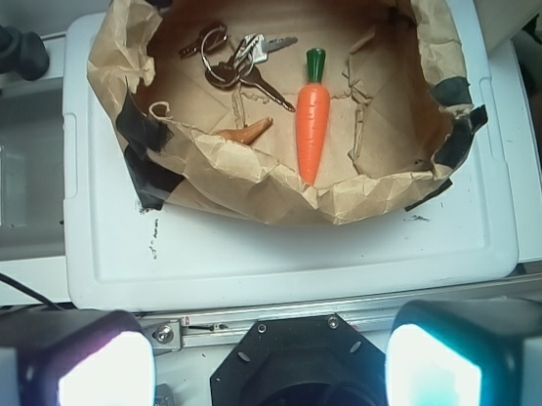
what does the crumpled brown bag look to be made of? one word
Paper
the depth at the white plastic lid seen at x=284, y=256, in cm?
It's roughly 27.6 cm from the lens.
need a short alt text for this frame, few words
Toy carrot and keys in a paper bag
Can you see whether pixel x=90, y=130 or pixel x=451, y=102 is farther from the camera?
It's pixel x=90, y=130.
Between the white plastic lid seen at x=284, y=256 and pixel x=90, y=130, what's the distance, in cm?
20.9 cm
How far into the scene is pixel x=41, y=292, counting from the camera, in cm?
About 27.2 cm from the camera.
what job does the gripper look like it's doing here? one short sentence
It seems to be picking items out of, or placing them into, an open container.
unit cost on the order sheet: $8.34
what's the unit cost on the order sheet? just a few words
$8.34
